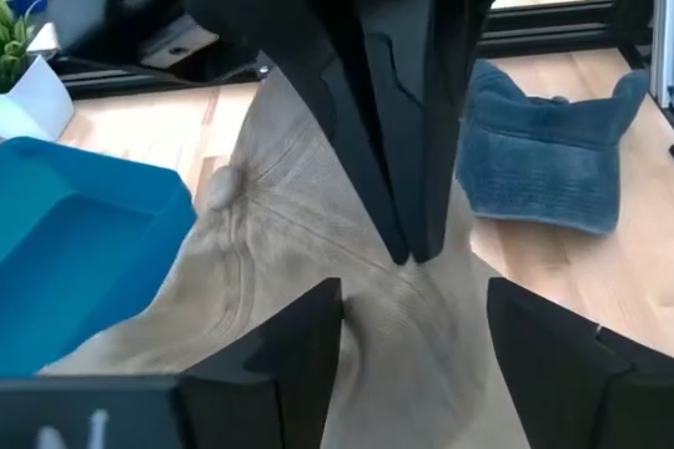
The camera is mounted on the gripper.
Q: With x increasing rightward, is the step dx from the blue bin @ (86, 216) to the image centre positive?
A: yes
Q: To get farther from the tan hat @ (283, 232), which way should the gripper slide sideways in the camera's view, right or left?
A: right
